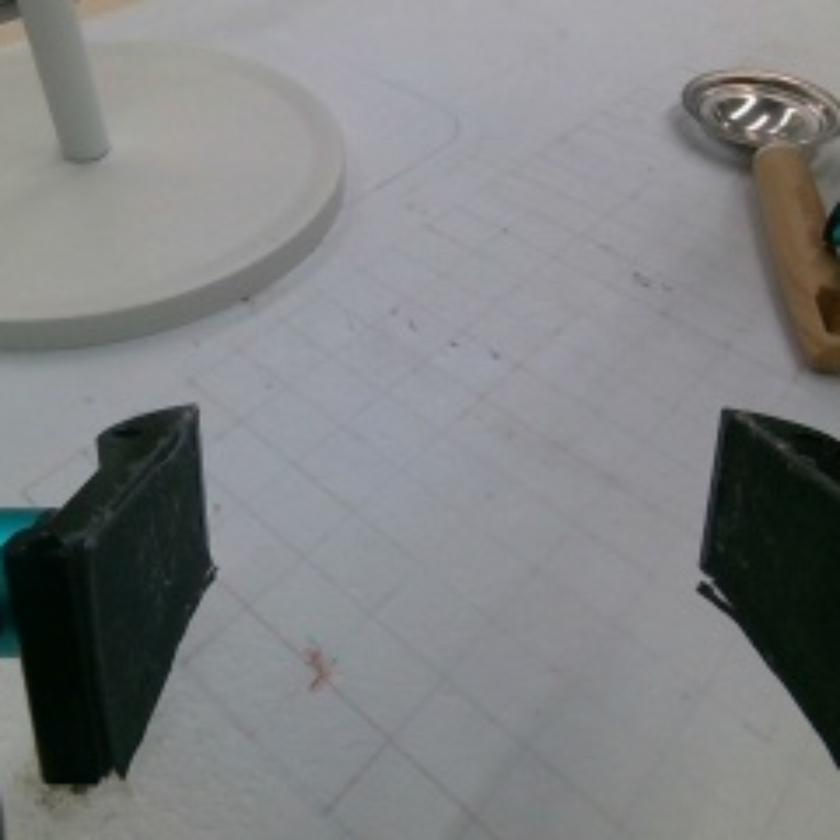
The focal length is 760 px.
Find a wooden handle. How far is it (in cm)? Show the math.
Position in the image: (810, 274)
Edge pixels: (779, 265), (833, 252)
Size in the image = √((833 − 779)² + (265 − 252)²) = 56 px
Physical size ≈ 1.9 cm
Depth = focal length × physical size / size in the image = 760 × 1.9 / 56 = 25.8 cm
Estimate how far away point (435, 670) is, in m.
0.181
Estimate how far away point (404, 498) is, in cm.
21.4
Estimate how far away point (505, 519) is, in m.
0.210
